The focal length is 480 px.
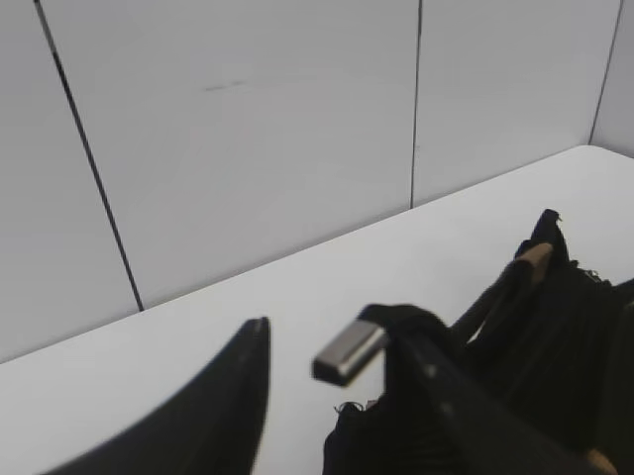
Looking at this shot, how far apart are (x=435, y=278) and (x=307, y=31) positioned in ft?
0.873

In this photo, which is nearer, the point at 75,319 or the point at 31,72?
the point at 31,72

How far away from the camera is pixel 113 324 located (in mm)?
465

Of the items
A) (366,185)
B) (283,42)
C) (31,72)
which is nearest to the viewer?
(31,72)

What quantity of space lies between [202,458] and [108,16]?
0.366 m

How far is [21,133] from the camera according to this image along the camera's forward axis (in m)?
0.351

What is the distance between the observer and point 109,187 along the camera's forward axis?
41.1 cm

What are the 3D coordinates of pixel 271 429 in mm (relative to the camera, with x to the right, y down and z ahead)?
(-35, 150, 356)

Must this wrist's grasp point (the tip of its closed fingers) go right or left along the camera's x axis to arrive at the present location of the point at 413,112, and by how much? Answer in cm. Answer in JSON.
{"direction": "right", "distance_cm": 10.1}

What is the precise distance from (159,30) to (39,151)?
0.128m

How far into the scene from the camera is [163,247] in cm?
46.6

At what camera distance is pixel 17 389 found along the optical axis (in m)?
0.408

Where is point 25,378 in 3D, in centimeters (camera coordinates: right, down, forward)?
(-25.0, 13.2, 41.6)

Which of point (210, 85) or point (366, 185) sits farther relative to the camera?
point (366, 185)

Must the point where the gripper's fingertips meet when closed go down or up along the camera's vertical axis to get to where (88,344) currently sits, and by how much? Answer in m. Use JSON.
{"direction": "down", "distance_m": 0.078}

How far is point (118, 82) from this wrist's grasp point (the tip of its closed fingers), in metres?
0.331

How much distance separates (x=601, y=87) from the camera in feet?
2.248

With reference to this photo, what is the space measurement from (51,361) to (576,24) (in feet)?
2.232

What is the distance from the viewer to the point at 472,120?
59.1cm

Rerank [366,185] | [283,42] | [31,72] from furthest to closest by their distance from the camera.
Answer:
[366,185], [283,42], [31,72]

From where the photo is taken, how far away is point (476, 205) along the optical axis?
1.949ft

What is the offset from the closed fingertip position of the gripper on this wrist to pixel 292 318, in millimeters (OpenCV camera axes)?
(-28, 56, 336)

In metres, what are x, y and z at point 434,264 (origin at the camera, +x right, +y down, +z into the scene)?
(0.120, 0.043, 0.508)

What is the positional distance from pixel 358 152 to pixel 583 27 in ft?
1.123

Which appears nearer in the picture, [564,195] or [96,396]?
[96,396]

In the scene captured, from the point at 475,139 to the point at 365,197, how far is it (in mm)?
167

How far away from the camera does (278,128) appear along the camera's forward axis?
1.519ft
